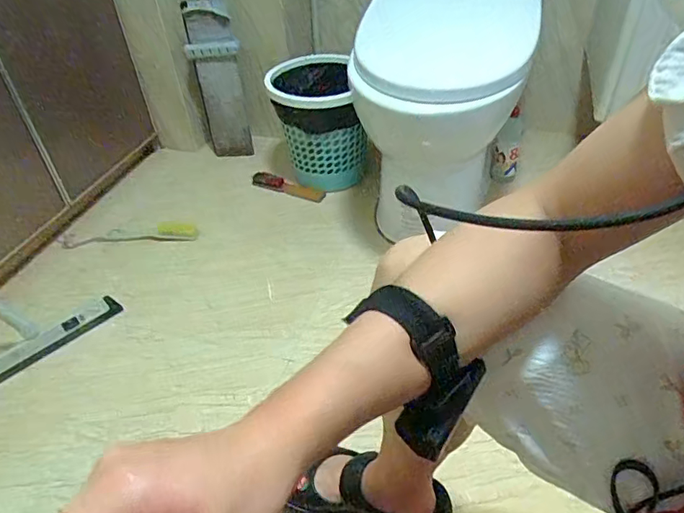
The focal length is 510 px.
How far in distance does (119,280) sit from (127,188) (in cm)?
31.6

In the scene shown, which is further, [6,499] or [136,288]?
[136,288]

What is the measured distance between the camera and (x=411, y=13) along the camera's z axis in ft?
3.85

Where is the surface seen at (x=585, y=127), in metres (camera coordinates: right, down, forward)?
(0.675, -0.356, 1.383)

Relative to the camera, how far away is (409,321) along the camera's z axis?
0.28 m

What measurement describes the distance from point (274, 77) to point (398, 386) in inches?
40.21

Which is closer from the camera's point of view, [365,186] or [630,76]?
[630,76]

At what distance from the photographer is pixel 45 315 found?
998 mm

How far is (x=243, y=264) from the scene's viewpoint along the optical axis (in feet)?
3.74

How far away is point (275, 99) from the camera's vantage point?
1.13 m

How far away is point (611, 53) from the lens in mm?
1270

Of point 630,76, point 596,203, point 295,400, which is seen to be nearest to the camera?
point 295,400

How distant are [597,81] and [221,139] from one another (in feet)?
3.35

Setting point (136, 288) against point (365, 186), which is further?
point (365, 186)

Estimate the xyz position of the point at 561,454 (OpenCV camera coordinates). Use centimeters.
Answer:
(16.7, 15.2, 37.6)

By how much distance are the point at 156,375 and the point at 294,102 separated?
2.082ft

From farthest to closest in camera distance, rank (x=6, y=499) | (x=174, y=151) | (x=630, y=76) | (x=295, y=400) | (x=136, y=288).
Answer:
(x=174, y=151) → (x=136, y=288) → (x=630, y=76) → (x=6, y=499) → (x=295, y=400)

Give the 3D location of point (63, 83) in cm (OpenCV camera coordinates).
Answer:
(-66.2, -41.2, 124.4)

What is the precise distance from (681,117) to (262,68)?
52.92 inches

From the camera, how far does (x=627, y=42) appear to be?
898 mm

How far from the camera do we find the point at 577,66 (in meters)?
1.26

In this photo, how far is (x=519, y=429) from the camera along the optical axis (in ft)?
1.26

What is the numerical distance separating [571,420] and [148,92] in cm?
125.2
